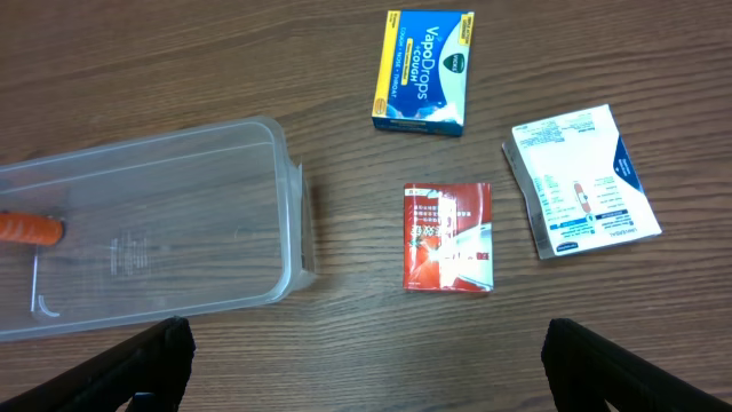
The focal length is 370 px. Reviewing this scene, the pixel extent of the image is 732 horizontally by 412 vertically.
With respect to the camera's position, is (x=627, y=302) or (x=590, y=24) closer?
(x=627, y=302)

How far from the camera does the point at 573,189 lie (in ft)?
0.927

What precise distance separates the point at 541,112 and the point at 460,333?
0.211 m

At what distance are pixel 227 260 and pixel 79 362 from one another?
0.568ft

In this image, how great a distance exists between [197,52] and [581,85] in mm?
397

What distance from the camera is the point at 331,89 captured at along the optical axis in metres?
0.376

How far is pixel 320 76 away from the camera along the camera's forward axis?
38.1 centimetres

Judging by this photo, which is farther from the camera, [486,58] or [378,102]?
[486,58]

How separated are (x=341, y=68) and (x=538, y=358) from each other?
32.0cm

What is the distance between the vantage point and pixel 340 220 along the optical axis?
0.345 m

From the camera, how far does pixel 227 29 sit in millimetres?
412

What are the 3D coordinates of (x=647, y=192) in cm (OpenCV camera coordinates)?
(24.0, -1.0, 31.0)

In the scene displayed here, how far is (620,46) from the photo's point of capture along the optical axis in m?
0.341

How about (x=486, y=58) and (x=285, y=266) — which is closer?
(x=285, y=266)

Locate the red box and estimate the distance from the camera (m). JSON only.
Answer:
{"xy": [446, 236], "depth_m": 0.297}

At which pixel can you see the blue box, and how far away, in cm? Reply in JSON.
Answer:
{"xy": [423, 71], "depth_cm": 33.1}

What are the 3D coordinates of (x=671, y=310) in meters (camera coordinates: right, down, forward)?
(0.243, 0.083, 0.289)

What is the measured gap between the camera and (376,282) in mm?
328

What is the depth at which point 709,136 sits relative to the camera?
0.312 metres
